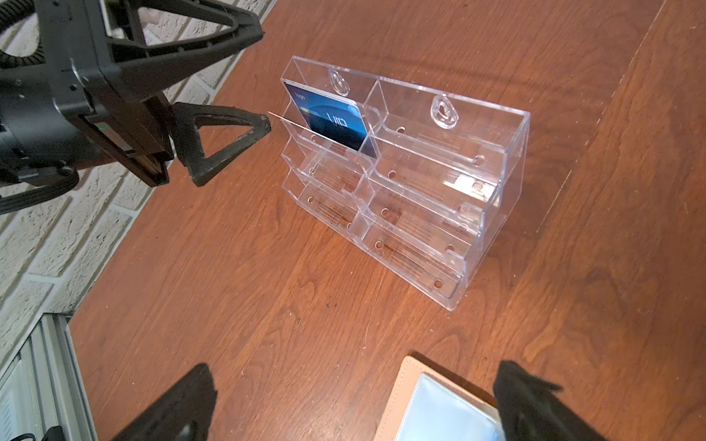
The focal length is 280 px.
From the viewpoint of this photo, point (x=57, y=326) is 50.1cm away.
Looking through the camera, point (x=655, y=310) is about 16.9cm away.
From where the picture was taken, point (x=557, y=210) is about 20.7cm away.
